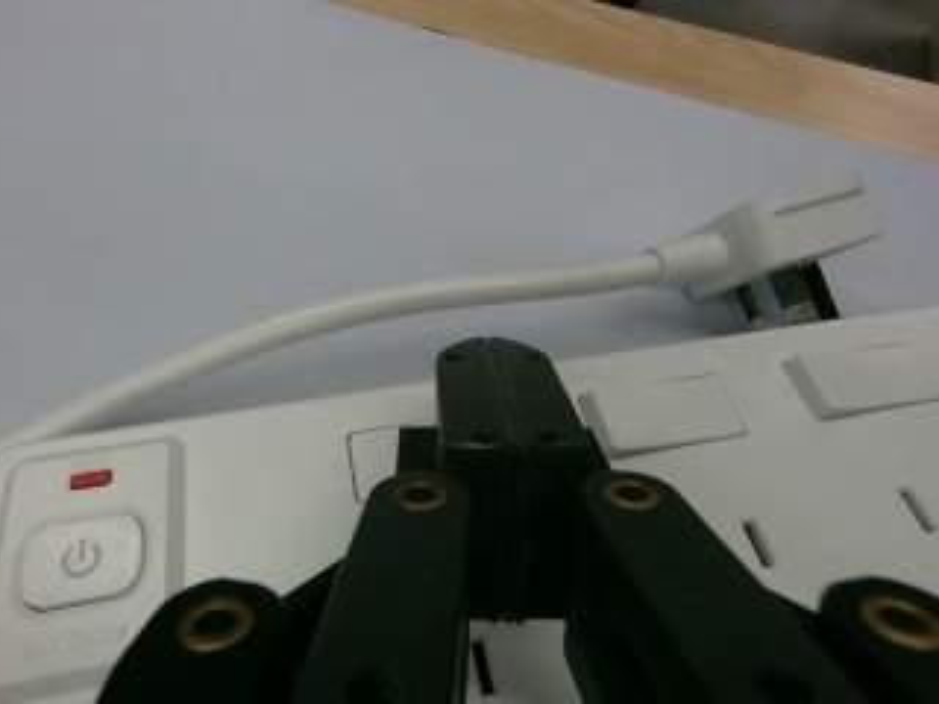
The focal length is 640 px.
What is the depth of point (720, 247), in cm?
14.8
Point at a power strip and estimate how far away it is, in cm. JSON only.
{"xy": [852, 438], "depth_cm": 11.9}
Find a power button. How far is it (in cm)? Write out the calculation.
Location: (86, 552)
Edge pixels: (21, 572), (143, 552)
Span in the image = √((143 − 21)² + (572 − 552)²) = 124 px
Real span ≈ 1.8 cm
Distance = focal length × real span / span in the image = 640 × 1.8 / 124 = 9.3 cm
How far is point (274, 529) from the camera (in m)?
0.105
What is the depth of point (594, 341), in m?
0.164
